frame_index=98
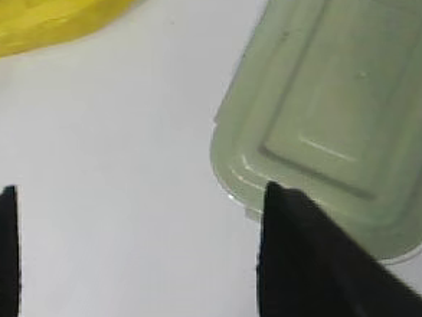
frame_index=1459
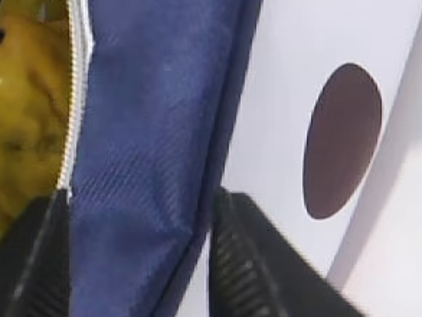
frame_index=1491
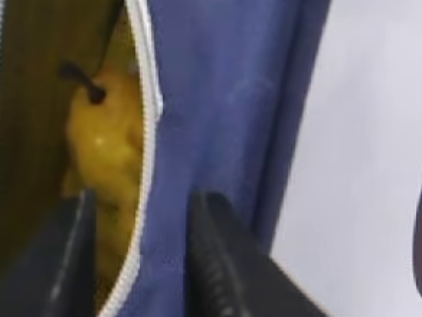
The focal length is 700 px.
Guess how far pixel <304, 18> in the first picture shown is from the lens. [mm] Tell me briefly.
Maybe 326 millimeters.

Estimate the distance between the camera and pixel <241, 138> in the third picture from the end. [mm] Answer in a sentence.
I'd say 325 millimeters.

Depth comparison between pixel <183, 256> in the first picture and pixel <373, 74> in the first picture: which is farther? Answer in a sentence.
Pixel <183, 256> in the first picture sits farther back.

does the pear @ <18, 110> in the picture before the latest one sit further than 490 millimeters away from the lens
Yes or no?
No.

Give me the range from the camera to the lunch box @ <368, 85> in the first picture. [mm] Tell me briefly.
Roughly 317 millimeters from the viewpoint.

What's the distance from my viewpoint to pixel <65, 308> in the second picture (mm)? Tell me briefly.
112 millimeters from the camera.

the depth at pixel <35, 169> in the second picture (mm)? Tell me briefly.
Roughly 219 millimeters.

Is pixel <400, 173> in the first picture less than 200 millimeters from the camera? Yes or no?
No.

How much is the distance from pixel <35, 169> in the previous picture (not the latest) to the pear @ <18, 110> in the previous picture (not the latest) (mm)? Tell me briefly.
Around 22 millimeters.

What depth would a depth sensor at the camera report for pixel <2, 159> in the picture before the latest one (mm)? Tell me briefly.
Somewhere near 222 millimeters.

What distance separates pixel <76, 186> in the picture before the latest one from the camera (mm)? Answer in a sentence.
Pixel <76, 186> in the picture before the latest one sits about 131 millimeters away.

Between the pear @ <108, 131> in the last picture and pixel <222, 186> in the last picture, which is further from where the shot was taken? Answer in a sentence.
It's the pear @ <108, 131> in the last picture.

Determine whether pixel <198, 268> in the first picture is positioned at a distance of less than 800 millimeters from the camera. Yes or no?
Yes.

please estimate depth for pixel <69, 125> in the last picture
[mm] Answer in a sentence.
It's about 211 millimeters away.

